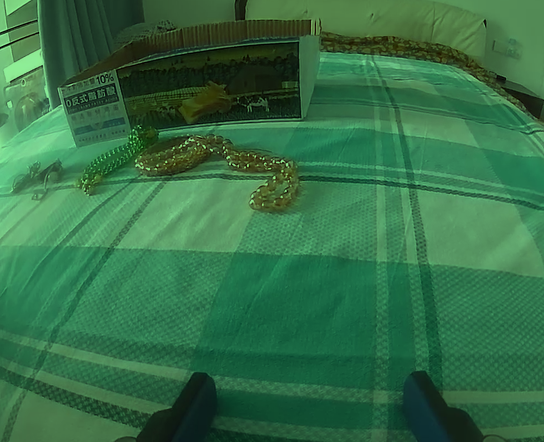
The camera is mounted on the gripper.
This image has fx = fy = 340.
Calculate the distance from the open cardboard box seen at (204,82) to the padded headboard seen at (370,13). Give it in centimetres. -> 218.3
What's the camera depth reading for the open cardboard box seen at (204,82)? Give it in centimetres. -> 31.1
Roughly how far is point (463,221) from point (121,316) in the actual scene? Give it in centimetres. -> 20.0
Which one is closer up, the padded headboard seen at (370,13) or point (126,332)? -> point (126,332)
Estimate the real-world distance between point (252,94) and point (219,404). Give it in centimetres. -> 28.0
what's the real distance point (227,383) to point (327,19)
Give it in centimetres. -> 240.5
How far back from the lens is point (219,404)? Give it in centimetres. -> 11.1
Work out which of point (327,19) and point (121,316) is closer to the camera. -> point (121,316)
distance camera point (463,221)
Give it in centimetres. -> 18.6
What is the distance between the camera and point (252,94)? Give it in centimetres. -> 31.7
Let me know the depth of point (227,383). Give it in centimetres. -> 11.8
